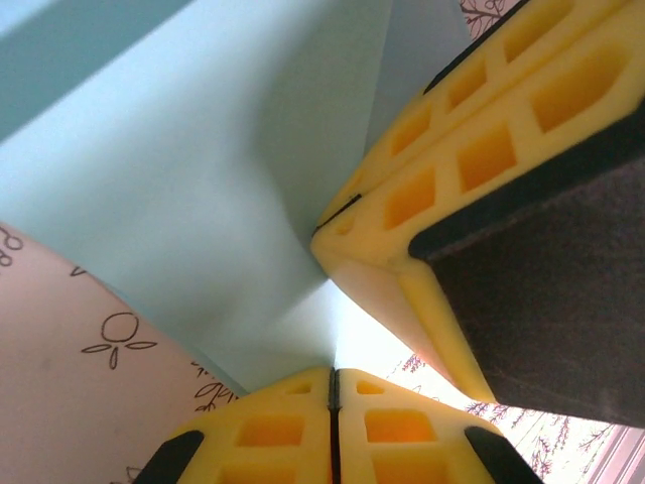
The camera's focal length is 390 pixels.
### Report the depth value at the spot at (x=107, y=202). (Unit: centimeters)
Roughly 6.3 cm from the viewpoint.

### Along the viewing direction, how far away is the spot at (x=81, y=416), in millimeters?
67 mm or so.

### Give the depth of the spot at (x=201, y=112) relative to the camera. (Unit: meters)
It's roughly 0.068 m from the lens.

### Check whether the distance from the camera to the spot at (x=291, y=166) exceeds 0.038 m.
yes

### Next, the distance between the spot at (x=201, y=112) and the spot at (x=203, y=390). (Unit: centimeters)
It comes to 5.3 cm.

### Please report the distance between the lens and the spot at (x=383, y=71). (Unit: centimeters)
8.6 cm or so.

